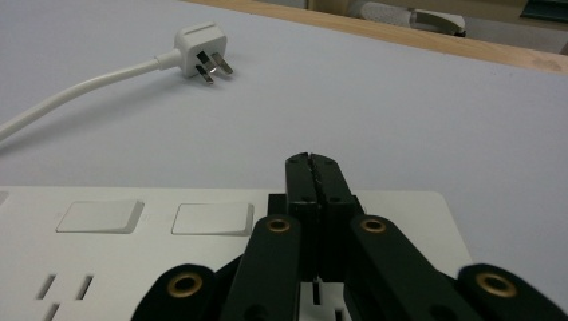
what is distance of point 252,129 to the camera Answer: 0.184 m
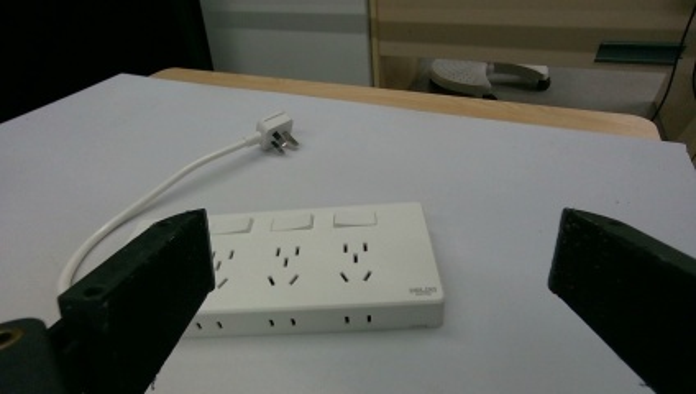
what is distance of point 233,186 to the camera Answer: 0.334 m
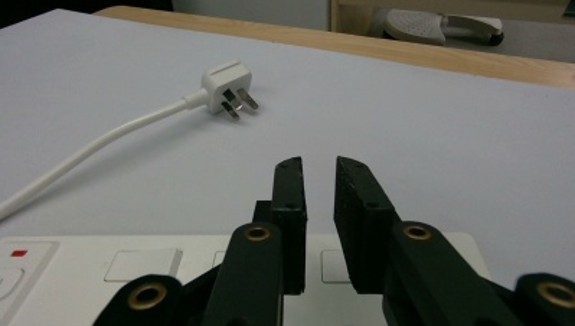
what is distance of point 554,215 to the camera Answer: 0.157 m
